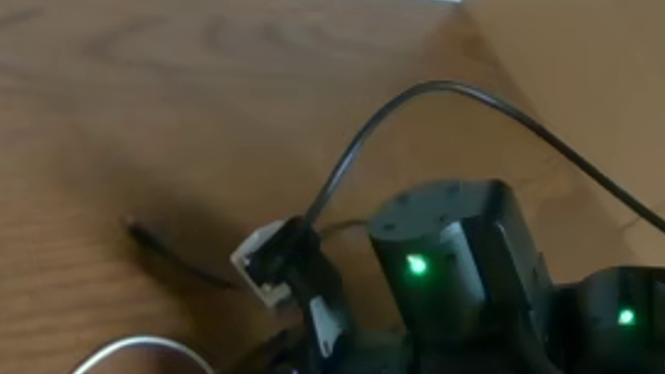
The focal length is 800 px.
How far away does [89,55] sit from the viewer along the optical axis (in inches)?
24.30

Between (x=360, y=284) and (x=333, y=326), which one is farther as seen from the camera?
(x=360, y=284)

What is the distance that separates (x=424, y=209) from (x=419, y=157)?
47.6 centimetres

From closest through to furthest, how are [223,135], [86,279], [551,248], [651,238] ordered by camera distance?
1. [86,279]
2. [223,135]
3. [551,248]
4. [651,238]

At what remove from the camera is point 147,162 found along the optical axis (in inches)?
23.29

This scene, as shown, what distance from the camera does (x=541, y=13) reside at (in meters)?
1.118

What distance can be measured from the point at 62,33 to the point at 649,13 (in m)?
0.755

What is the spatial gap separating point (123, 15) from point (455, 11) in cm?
62.5

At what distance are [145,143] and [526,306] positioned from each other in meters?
0.341

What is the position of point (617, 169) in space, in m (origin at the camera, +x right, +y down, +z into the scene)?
(0.389, -0.023, 1.075)

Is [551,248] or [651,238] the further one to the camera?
[651,238]

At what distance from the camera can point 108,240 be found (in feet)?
1.733

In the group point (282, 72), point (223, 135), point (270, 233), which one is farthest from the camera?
point (282, 72)

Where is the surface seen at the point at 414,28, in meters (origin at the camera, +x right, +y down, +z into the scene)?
(0.108, -0.209, 1.044)

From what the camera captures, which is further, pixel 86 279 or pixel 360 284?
pixel 360 284

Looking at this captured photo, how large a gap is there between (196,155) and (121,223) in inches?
4.24

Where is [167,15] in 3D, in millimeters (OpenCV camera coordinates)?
(-147, -153, 712)

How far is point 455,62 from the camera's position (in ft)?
3.469

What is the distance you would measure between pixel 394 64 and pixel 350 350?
0.566m

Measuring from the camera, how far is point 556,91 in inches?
43.96

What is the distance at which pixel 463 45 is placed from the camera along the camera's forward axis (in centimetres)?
111.6

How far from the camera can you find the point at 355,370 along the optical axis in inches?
16.63

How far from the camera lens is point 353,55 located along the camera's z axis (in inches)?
35.02
